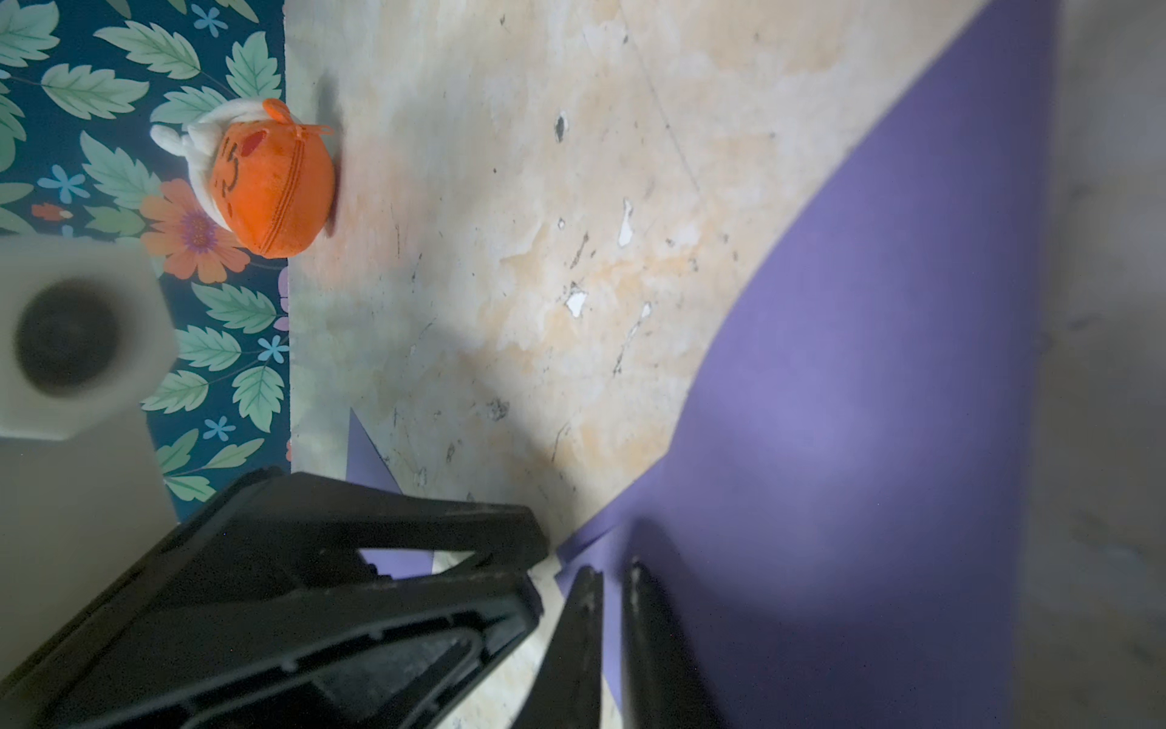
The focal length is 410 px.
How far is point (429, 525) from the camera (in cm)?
10.2
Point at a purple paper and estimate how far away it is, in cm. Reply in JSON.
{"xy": [823, 514], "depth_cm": 6.5}
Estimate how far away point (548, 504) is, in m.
0.113
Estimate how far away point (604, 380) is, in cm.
9.7
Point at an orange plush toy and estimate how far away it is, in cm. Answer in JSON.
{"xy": [257, 158], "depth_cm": 23.4}
